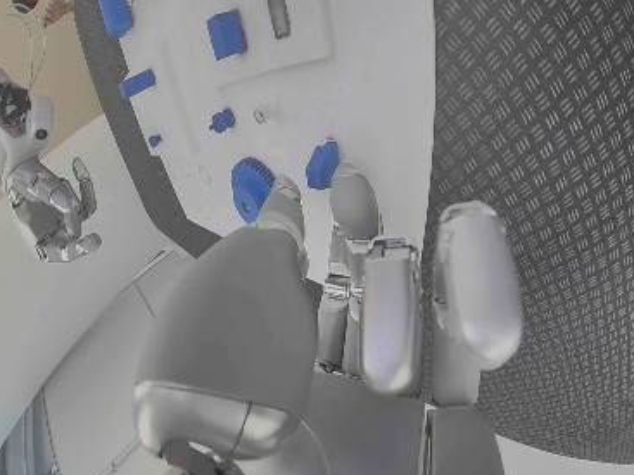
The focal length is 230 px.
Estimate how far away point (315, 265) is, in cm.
21.2
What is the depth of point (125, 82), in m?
0.174
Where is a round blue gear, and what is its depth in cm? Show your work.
Position in the image: (253, 182)
Opposite edges: (237, 207), (260, 163)
Size in the image = sqrt((260 - 237)^2 + (207 - 163)^2) = 50 px
True size: about 4.2 cm
Distance = focal length * true size / size in the image = 230 * 4.2 / 50 = 19.3 cm
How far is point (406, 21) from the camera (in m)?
0.079
